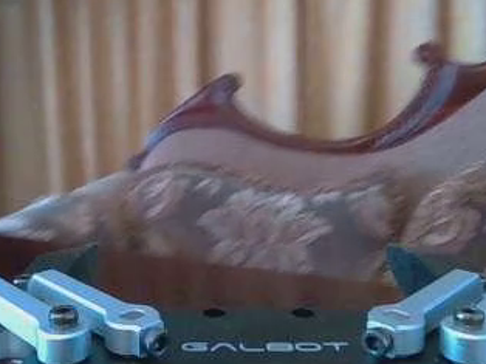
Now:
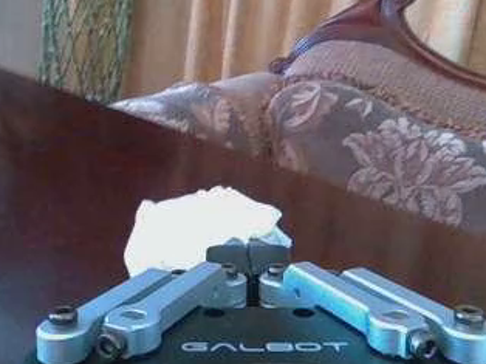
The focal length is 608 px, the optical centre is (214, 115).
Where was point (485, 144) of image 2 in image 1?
[318, 198]
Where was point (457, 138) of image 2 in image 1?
[296, 197]
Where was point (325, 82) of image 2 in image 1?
[176, 170]
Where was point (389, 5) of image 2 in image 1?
[219, 93]
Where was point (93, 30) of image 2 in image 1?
out of view
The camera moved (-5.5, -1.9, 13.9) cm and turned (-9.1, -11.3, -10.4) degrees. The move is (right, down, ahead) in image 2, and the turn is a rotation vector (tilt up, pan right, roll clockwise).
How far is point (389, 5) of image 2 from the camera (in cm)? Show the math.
Match in image 1: (219, 93)
Lens distortion: small
Corrected for the turn = (219, 93) rotated by (9.1, 11.3, 10.4) degrees = (355, 6)
Shift in x = 355 - 389 = -34 px
Pixels from centre = 355 - 214 = 141 px
Depth = (focal length * move right - pixels from centre * move ahead) / shift = (608 * (-5.5) - 141 * 13.9) / (-34) = (-3344 - 1959.9) / (-34) = -5303.9 / (-34) = 156.0 cm
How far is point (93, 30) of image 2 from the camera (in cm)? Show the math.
Match in image 1: out of view, so can't triangulate
Estimated depth ~ 215.9 cm
